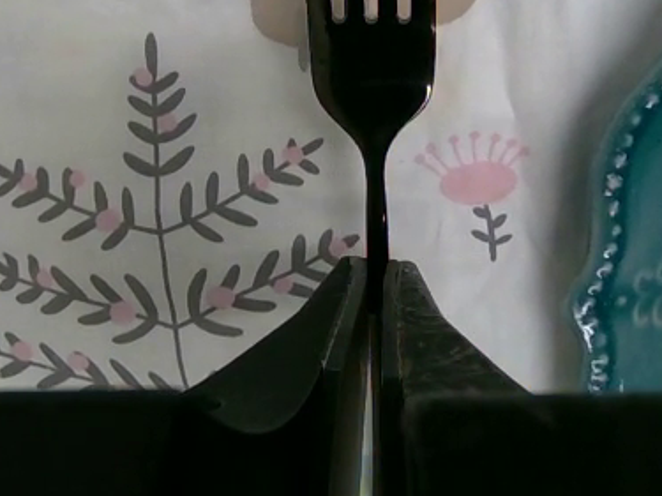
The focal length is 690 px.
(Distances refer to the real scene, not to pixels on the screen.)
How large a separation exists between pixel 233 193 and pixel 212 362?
4.3 centimetres

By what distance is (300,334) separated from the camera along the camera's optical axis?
0.10 metres

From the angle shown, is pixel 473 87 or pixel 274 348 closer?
pixel 274 348

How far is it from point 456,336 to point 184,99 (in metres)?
0.09

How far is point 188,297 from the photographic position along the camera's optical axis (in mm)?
169

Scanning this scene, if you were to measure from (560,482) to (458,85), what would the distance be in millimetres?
126

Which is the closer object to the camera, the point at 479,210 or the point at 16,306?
the point at 479,210

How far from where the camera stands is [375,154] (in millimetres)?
137

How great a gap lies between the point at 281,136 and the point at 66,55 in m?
0.05

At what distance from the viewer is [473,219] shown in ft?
0.51

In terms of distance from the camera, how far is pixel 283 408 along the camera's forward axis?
0.237 feet

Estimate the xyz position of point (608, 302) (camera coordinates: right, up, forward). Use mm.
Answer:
(59, -12, 142)

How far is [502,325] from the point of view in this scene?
0.535ft

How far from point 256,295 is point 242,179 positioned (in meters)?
0.03

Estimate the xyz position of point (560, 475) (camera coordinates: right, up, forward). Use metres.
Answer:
(0.010, -0.010, 0.031)

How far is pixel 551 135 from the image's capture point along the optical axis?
14.8 cm

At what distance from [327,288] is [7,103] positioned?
8.9 centimetres

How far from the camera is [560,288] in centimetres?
15.8

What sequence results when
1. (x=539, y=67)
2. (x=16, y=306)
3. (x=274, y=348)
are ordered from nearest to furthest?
(x=274, y=348) < (x=539, y=67) < (x=16, y=306)

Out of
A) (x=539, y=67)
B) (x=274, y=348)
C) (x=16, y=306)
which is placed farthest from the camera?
(x=16, y=306)

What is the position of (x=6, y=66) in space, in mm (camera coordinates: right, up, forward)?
(-71, 40, 156)

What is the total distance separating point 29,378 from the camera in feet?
0.60

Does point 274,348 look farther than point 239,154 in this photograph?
No
